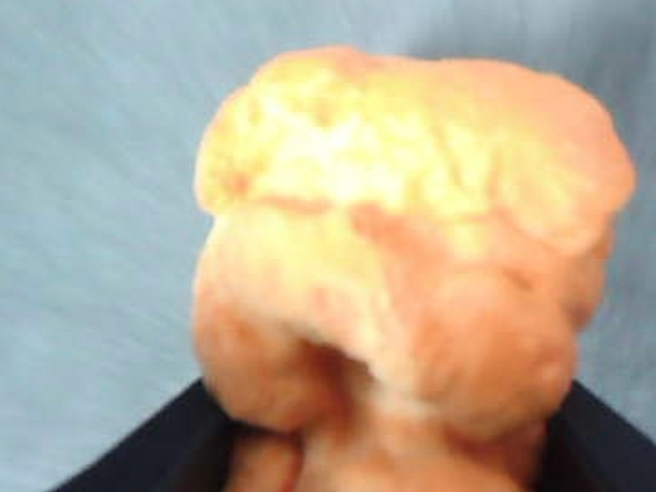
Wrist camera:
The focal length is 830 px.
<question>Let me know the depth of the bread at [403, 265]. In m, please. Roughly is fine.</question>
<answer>About 0.08m from the camera.</answer>
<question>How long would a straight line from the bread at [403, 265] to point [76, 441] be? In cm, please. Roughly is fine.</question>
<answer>Close to 12cm.</answer>
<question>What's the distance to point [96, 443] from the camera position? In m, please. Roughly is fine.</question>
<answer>It's 0.18m away.</answer>
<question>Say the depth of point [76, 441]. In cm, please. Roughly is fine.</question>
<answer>Maybe 18cm.</answer>
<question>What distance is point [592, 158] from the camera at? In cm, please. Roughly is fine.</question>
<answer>The depth is 9cm.</answer>
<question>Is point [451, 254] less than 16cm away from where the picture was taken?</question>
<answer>Yes</answer>
